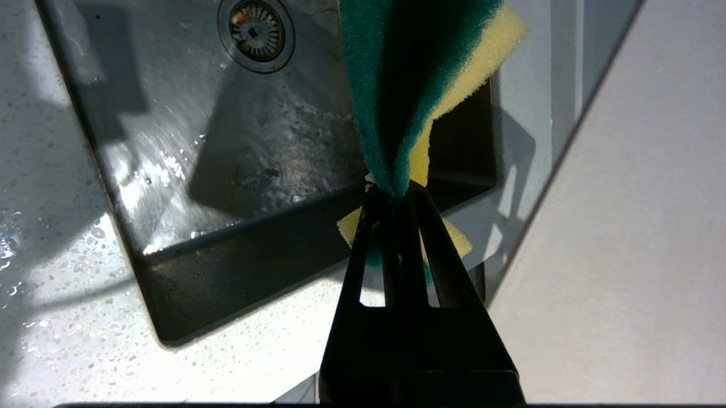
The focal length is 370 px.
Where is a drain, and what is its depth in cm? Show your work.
Location: (256, 27)
Edges: (220, 36), (294, 36)
Span in the image = 294 - 220 = 74 px
Physical span ≈ 11.0 cm
Distance = focal length × physical span / span in the image = 370 × 11.0 / 74 = 55.0 cm
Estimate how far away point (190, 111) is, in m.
0.483
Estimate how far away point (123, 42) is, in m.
0.435
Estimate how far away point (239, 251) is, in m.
0.460
